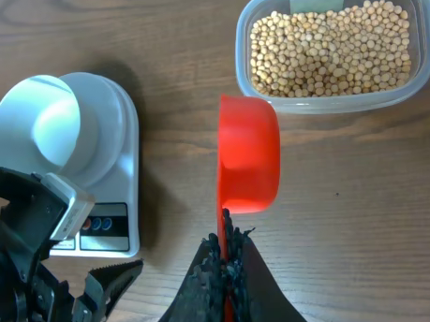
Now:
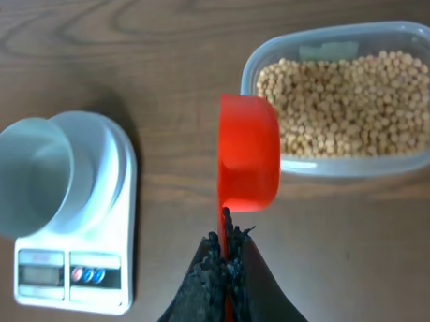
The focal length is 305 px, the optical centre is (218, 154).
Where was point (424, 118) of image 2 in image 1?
[404, 59]
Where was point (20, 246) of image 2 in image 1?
hidden
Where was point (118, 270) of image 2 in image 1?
[125, 217]
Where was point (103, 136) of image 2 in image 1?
[106, 97]
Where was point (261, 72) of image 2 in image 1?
[254, 24]
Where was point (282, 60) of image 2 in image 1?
[274, 13]
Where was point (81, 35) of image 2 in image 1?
[79, 1]
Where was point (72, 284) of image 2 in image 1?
[82, 234]
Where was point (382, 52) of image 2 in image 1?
[366, 2]
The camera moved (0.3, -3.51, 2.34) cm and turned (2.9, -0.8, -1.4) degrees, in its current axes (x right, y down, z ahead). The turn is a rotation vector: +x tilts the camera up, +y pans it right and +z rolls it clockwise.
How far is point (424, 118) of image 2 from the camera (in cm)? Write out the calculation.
In image 1: (404, 59)
Lens distortion: small
Corrected for the turn = (404, 59) rotated by (-2.9, 0.8, 1.4) degrees = (409, 80)
Parallax in y = 80 - 118 = -38 px
Pixels from centre = 80 - 154 = -74 px
Depth = (focal length * move down - pixels from centre * move ahead) / parallax = (305 * (-3.51) - (-74) * 2.34) / (-38) = (-1070.55 - (-173.16)) / (-38) = -897.39 / (-38) = 23.6 cm
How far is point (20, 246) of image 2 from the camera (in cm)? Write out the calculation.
In image 1: hidden, so can't triangulate
Depth by eye ≈ 35.7 cm
